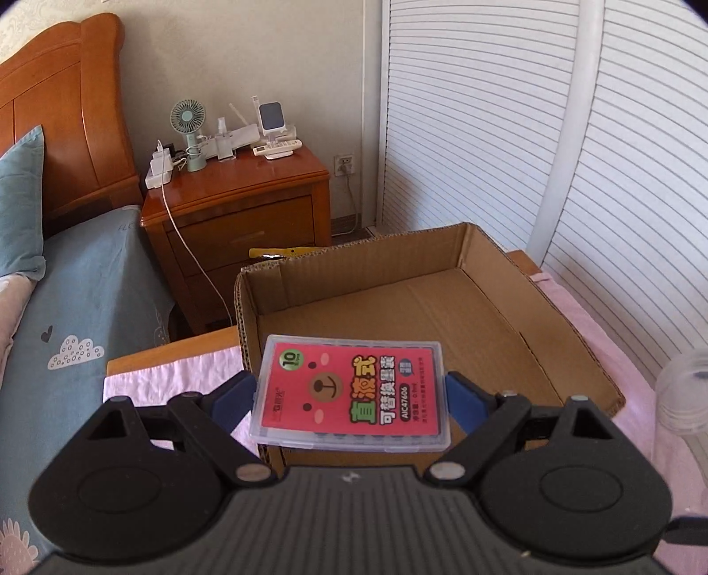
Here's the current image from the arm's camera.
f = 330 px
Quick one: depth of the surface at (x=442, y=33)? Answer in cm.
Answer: about 62.9 centimetres
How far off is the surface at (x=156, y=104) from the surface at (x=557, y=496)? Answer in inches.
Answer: about 45.1 inches
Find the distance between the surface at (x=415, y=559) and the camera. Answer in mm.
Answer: about 39 millimetres
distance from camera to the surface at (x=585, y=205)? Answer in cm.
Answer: about 45.4 centimetres
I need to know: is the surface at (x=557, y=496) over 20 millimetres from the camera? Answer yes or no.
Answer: yes
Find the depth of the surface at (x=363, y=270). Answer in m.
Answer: about 0.334 metres
